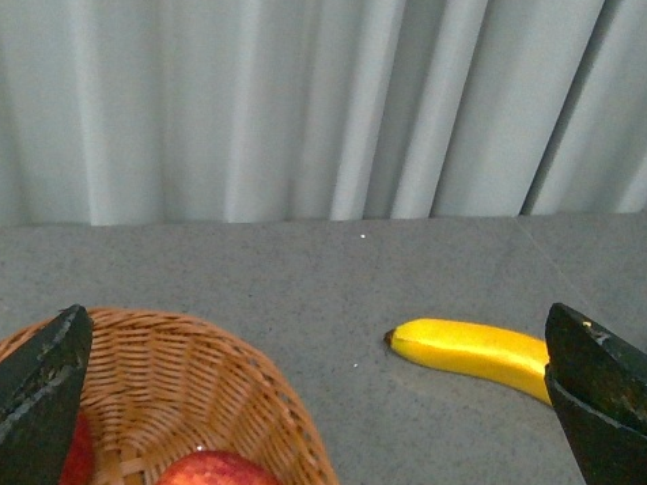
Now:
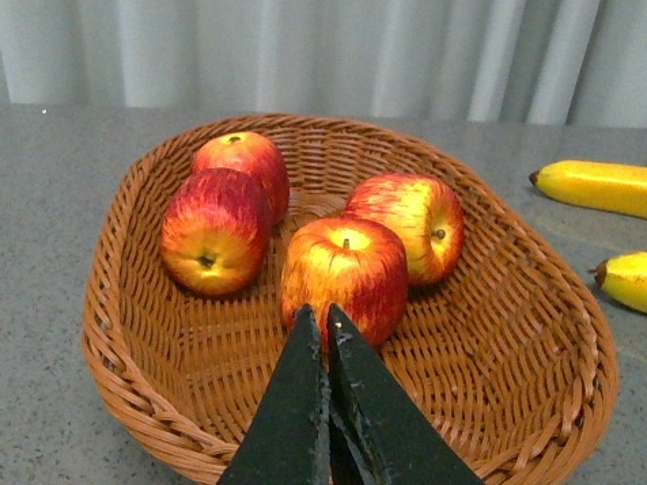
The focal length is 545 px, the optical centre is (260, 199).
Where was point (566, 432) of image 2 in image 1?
out of view
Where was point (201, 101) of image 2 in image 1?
[30, 207]
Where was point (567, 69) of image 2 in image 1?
[430, 167]
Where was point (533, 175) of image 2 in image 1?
[387, 336]
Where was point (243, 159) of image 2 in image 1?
hidden
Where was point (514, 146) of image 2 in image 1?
[375, 262]
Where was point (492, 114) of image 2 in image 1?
[357, 206]
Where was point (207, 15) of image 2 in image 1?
[23, 118]
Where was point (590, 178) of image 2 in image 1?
[444, 345]
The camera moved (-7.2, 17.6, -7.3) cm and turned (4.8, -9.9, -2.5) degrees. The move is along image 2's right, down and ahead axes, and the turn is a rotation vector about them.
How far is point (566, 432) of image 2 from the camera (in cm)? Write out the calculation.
Same point in image 1: out of view, so can't triangulate
Estimated depth ≈ 18.5 cm
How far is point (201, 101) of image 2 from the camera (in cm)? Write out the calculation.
Same point in image 1: (30, 207)
Lens distortion: small
Without the rotation = (30, 207) rotated by (-4.8, 9.9, 2.5) degrees = (133, 244)
Shift in y = 244 - 101 = 143 px
Pixels from centre = 244 - 199 = 45 px
Depth = (focal length * move down - pixels from centre * move ahead) / shift = (545 * 17.6 - 45 * (-7.3)) / 143 = (9592 - (-328.5)) / 143 = 9920.5 / 143 = 69.4 cm
